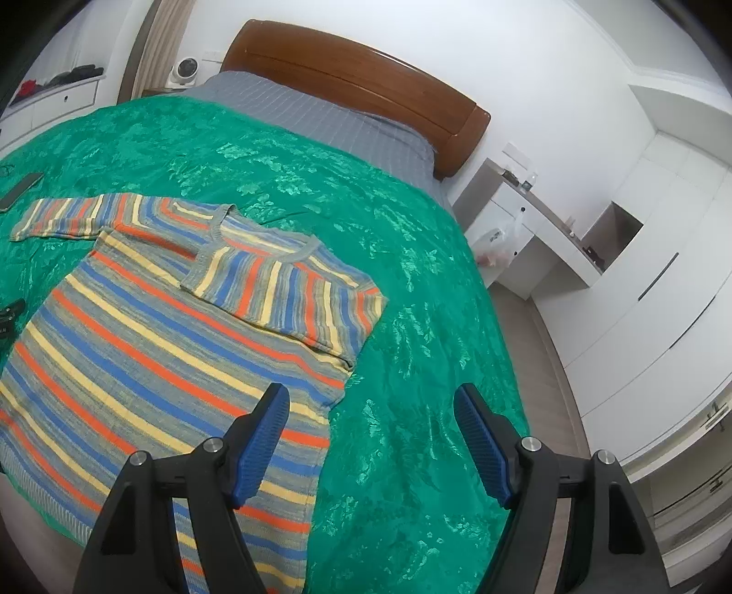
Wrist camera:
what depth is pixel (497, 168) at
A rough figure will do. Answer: 65 in
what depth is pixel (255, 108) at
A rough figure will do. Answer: 40 in
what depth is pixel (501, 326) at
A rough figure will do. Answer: 74 in
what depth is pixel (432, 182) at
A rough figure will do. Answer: 51 in
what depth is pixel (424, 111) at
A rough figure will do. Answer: 56 in
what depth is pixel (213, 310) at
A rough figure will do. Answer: 11 in
